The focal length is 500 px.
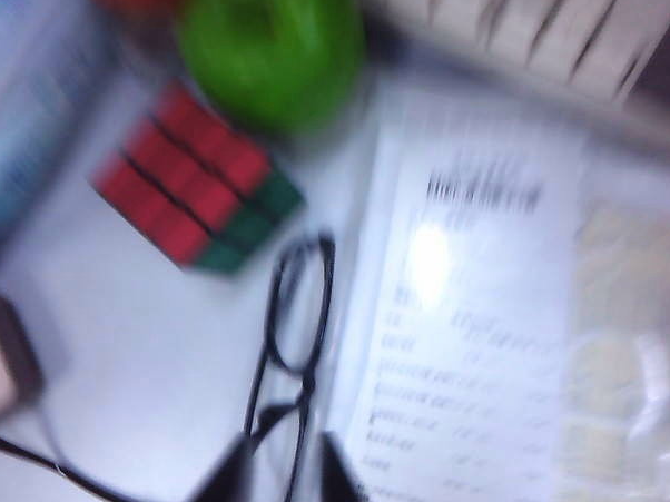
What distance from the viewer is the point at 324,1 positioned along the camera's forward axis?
20.0cm

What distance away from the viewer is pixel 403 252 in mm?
235

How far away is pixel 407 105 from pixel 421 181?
1.60 inches

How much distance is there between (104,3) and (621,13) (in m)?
0.238

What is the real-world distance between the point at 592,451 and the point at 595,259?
77 mm

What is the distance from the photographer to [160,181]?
0.678 feet

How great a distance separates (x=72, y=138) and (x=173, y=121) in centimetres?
9.5

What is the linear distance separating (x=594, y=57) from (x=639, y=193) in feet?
0.198

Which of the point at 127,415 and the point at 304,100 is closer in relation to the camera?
the point at 304,100

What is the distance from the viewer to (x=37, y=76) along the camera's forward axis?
249 millimetres

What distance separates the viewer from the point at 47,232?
27.7cm

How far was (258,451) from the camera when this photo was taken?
0.236 m

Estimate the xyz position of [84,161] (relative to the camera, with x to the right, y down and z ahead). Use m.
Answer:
(-0.139, -0.049, 0.281)

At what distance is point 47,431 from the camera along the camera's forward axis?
25.7cm

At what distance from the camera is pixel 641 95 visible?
20.0cm

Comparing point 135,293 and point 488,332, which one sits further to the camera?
point 135,293

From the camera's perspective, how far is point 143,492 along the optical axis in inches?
9.59

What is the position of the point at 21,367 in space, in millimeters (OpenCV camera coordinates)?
(-156, 58, 254)

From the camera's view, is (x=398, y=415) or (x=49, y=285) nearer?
(x=398, y=415)

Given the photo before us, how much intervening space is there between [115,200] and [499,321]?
0.170 m

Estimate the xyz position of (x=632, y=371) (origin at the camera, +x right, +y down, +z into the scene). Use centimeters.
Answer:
(12.0, 4.8, 20.6)
